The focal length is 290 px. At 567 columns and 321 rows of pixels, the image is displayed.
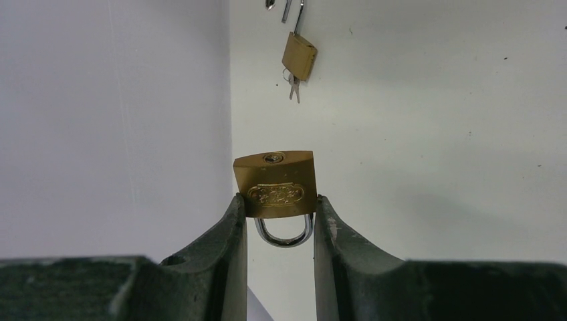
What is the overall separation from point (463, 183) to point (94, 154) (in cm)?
66.8

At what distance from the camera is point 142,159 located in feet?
2.170

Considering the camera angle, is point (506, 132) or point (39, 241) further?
point (39, 241)

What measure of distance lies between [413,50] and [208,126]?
541 millimetres

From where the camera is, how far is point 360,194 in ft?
1.270

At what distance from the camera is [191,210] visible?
75.5 centimetres

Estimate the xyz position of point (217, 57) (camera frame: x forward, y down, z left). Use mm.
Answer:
(695, -250, 170)

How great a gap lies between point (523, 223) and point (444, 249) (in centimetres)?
7.9

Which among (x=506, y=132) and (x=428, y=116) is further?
(x=428, y=116)

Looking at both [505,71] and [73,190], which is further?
[73,190]

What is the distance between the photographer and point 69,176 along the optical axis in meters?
0.594

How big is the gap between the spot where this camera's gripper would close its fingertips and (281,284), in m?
0.500

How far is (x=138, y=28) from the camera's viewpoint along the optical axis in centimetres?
59.5

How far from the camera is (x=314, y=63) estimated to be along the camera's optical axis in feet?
1.408

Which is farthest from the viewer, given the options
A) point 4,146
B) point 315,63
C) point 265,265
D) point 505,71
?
point 4,146

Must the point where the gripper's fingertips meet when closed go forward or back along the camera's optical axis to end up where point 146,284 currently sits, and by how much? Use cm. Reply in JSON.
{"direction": "back", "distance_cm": 11.7}

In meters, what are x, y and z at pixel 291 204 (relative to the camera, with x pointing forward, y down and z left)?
(0.130, 0.019, -0.002)

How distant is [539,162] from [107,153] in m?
0.710

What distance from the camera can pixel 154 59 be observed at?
0.625m

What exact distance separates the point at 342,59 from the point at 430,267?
38.2cm

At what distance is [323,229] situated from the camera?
101 mm

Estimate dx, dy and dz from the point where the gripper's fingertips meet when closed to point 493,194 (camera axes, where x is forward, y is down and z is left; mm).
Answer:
(103, 10, -182)

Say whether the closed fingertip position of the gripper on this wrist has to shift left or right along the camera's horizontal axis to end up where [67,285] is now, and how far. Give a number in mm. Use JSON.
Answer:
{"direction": "left", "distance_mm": 23}

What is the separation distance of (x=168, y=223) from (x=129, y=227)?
8.7 centimetres

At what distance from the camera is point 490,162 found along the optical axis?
0.822ft

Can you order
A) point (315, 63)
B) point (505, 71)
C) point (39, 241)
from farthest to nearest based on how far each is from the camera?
point (39, 241) > point (315, 63) > point (505, 71)

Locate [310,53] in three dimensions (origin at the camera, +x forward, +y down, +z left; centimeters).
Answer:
(41.5, -15.6, -3.2)
